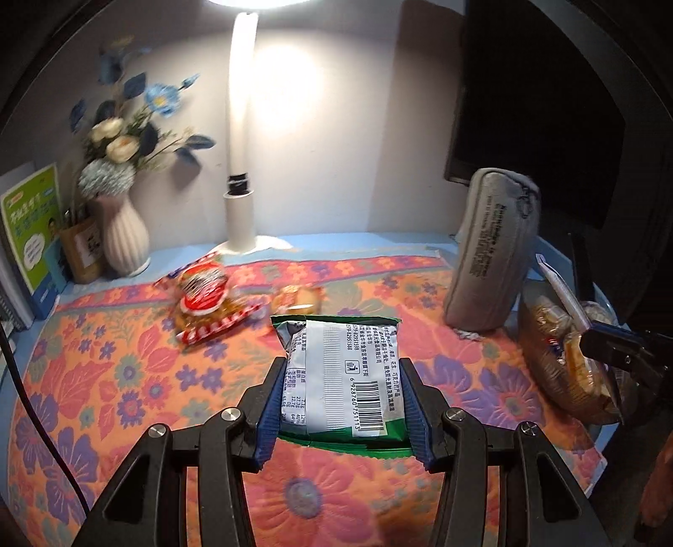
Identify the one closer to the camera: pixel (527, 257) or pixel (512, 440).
Pixel (512, 440)

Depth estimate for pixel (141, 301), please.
299 mm

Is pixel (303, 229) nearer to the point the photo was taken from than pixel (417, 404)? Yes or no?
No

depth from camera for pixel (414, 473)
178 mm

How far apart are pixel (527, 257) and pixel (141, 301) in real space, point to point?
517 mm

